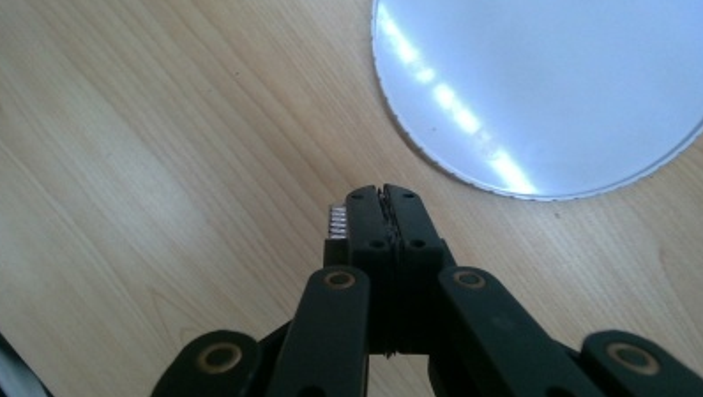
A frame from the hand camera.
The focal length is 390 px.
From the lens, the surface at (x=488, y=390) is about 5.1 centimeters away.
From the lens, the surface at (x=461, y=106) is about 18.7 centimeters away.
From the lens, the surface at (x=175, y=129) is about 21.4 centimeters away.
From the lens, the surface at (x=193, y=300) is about 22.3 centimeters away.
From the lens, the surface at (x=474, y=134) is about 18.7 centimeters away.
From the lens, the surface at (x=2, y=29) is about 22.0 centimeters away.
